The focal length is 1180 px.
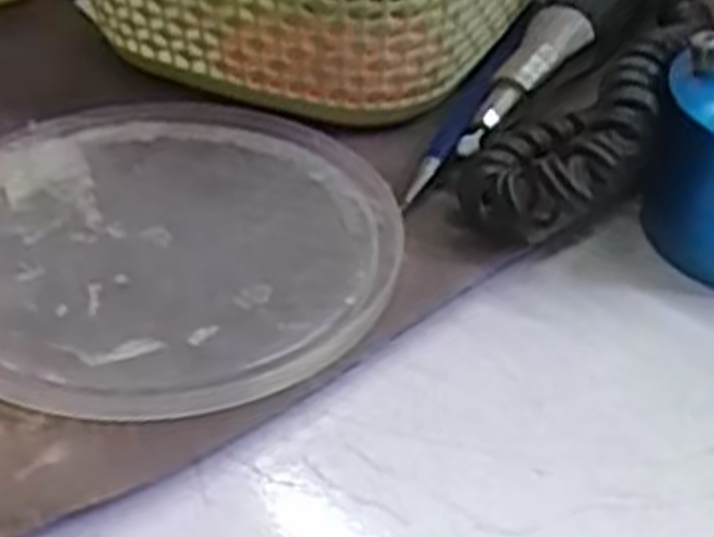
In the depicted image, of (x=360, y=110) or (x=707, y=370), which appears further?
(x=360, y=110)

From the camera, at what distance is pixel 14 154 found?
277mm

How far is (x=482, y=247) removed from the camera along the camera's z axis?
0.263 metres

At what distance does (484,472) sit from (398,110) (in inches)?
4.54

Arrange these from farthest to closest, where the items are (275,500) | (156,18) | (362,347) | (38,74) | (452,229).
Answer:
(38,74)
(156,18)
(452,229)
(362,347)
(275,500)

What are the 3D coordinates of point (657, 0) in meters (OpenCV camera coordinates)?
(0.086, -0.077, 0.342)

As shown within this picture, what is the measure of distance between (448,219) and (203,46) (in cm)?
7.9

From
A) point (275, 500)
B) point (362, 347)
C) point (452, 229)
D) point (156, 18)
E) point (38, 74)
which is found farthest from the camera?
point (38, 74)

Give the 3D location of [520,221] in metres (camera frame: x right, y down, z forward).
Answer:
(0.036, -0.010, 0.259)

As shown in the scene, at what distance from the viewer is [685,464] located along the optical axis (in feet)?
0.722

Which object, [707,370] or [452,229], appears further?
[452,229]

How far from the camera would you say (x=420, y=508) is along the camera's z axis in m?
0.213

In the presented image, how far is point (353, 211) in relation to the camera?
0.266 metres

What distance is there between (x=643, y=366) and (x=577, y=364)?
14 mm

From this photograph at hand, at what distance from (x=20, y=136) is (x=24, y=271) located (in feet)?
0.154

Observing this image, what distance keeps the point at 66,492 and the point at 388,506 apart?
0.056 m

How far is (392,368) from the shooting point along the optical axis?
23.8cm

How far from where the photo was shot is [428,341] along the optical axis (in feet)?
0.807

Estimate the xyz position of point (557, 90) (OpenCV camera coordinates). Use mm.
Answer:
(52, -46, 307)

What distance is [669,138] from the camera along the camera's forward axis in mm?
257

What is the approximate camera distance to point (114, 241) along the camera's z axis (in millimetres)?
258

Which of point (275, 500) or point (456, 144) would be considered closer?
point (275, 500)

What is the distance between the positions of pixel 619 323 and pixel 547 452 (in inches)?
1.70
